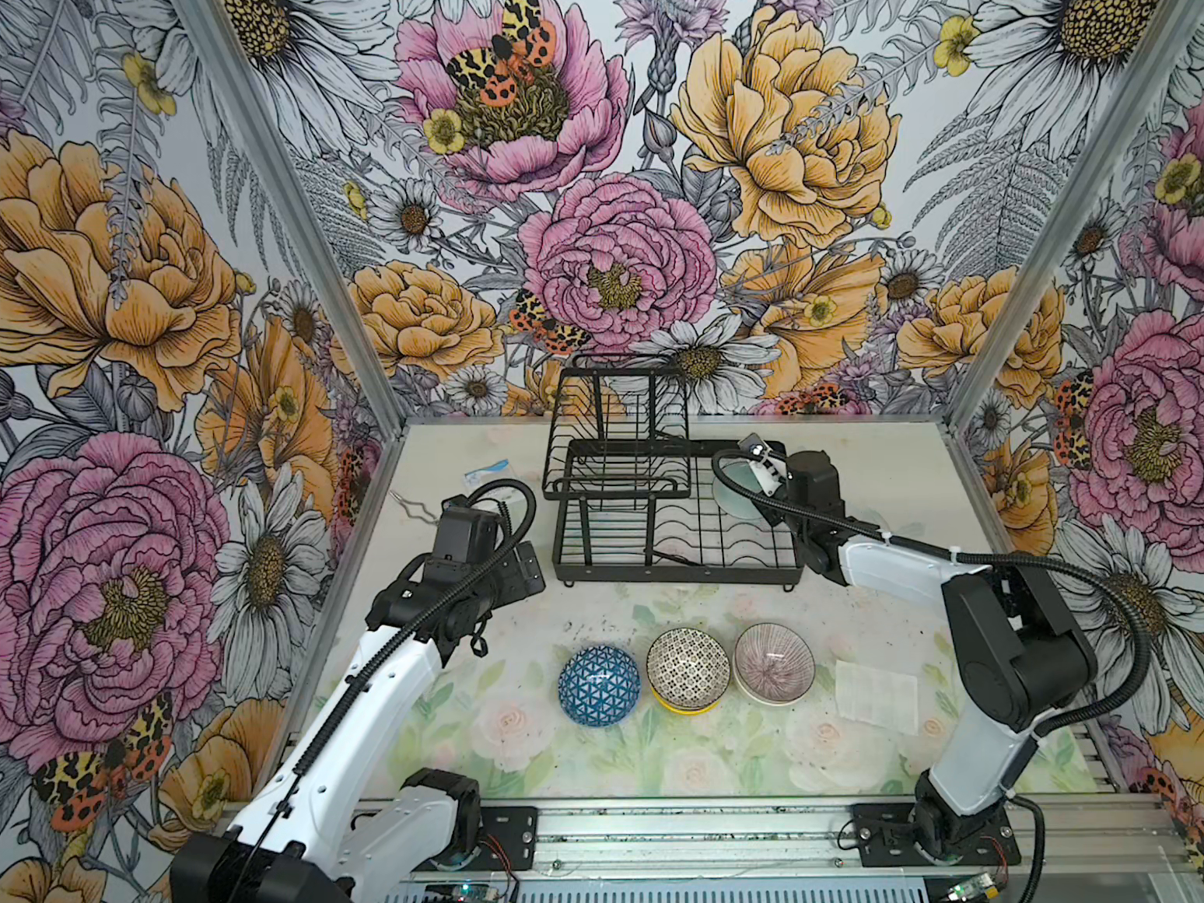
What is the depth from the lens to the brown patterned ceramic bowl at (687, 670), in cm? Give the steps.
Opposite edges: (645, 670), (729, 670)
Physical size ≈ 11.9 cm
Apparent size = 729 − 645 = 84 px
Focal length ≈ 590 px
Distance from the camera = focal length × physical size / apparent size = 590 × 11.9 / 84 = 83.6 cm
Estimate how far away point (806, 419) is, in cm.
128.7
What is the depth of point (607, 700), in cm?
86.1
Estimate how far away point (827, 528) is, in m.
0.765
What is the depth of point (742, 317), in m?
1.094
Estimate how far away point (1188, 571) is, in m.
0.747
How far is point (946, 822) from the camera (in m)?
0.656
